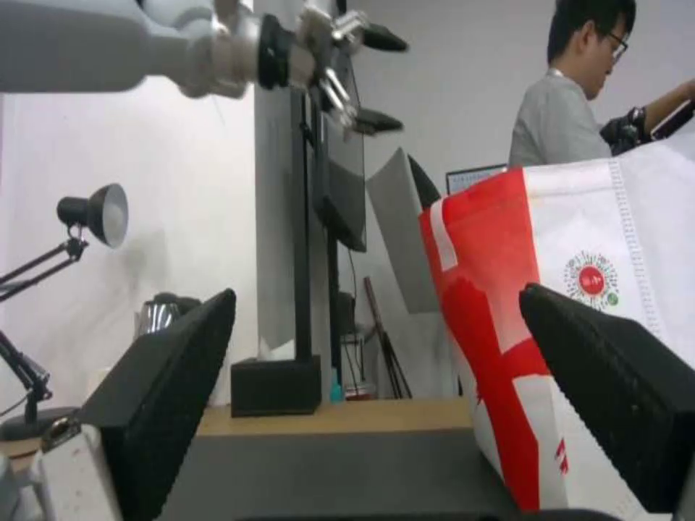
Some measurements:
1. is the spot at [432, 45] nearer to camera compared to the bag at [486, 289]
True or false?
false
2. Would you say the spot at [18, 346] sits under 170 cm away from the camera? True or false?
true
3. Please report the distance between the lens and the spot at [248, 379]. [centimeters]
Around 84.5 cm.
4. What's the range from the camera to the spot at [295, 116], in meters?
Roughly 1.133 m from the viewpoint.
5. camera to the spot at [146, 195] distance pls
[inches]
That's 41.6 in.
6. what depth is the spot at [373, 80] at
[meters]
Looks like 3.503 m.
